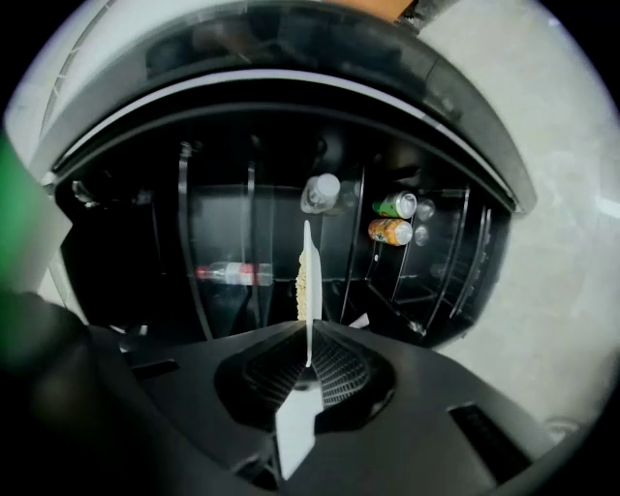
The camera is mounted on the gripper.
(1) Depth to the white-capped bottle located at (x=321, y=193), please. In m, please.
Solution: Maybe 0.230 m.
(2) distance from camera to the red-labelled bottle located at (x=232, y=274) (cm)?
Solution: Close to 36.4 cm.
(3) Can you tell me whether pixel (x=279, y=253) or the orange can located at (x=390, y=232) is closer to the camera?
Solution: The orange can located at (x=390, y=232) sits closer.
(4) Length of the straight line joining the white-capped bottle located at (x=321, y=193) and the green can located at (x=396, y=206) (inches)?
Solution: Roughly 7.3 in.
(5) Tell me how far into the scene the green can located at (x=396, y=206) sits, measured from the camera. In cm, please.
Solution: It's about 29.3 cm away.
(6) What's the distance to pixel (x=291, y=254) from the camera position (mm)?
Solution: Approximately 426 mm.
